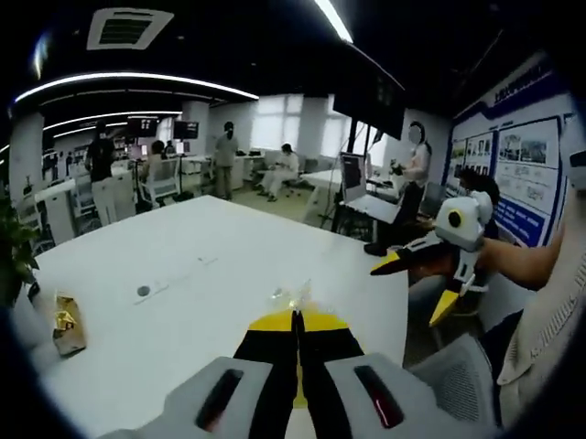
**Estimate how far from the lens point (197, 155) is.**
350 centimetres

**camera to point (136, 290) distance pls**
36 centimetres

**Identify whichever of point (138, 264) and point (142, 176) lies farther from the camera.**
point (142, 176)

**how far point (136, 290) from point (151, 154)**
271 centimetres

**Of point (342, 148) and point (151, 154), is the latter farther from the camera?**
no

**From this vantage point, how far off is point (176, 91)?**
397 centimetres

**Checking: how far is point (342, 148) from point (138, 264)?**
472 centimetres

